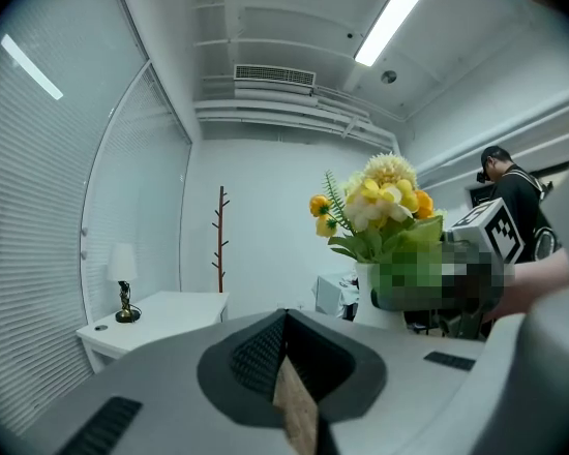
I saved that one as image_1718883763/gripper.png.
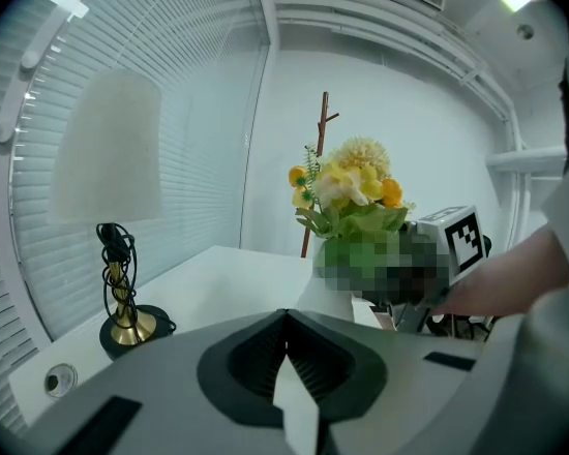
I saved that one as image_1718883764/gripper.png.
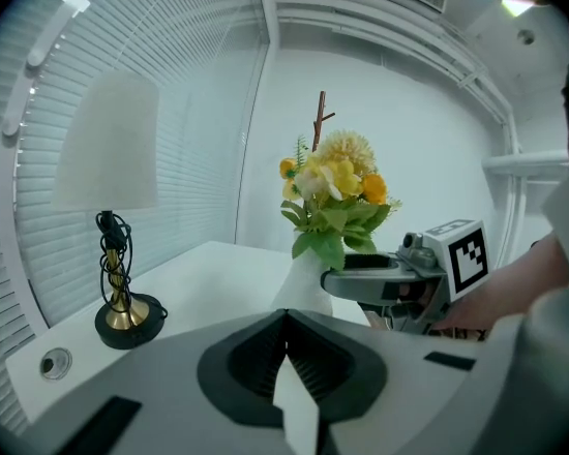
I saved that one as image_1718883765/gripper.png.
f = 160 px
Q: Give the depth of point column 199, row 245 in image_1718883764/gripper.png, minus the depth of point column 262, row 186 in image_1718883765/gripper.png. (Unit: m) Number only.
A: -0.47
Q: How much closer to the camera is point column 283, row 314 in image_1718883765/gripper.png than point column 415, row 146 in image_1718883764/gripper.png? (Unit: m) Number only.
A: 0.84
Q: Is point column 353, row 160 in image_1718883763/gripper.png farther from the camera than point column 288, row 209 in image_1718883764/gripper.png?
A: Yes
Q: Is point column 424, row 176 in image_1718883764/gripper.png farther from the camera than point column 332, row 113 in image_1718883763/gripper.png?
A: No
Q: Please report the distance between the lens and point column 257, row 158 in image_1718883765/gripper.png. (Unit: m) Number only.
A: 1.06
